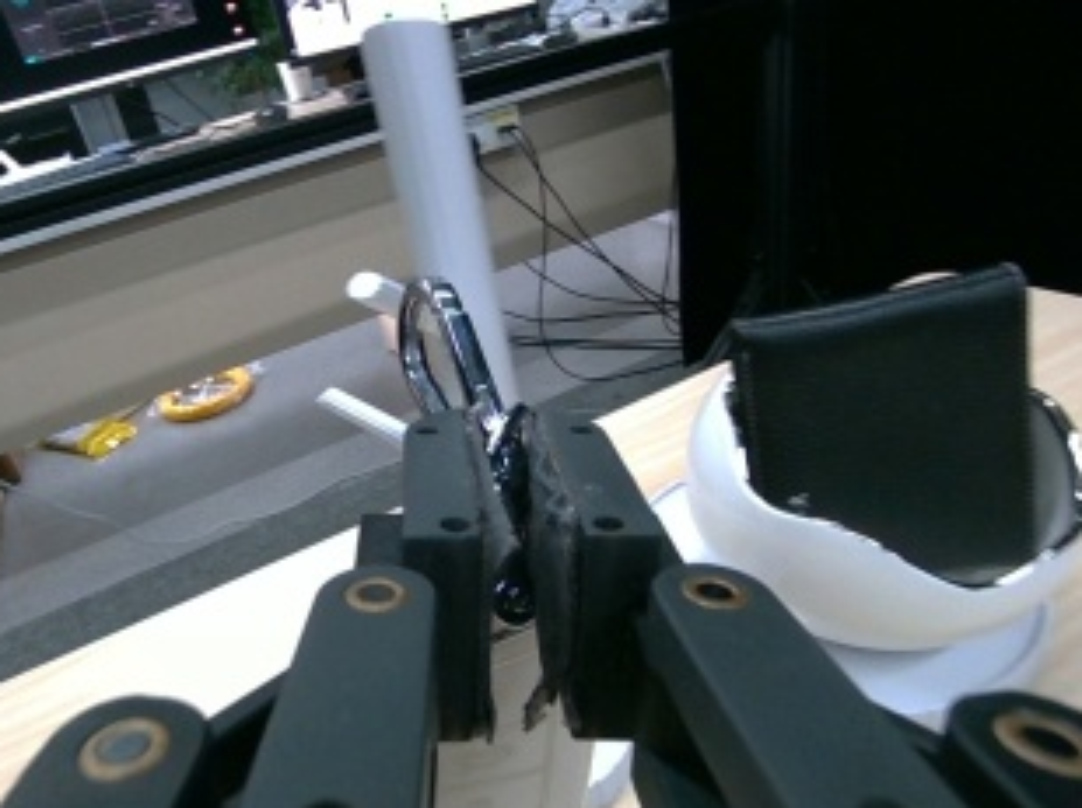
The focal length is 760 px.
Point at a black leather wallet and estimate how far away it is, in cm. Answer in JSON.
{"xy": [884, 379], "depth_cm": 26.8}
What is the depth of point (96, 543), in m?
1.723
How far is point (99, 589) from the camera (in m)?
1.572
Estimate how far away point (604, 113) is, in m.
1.681
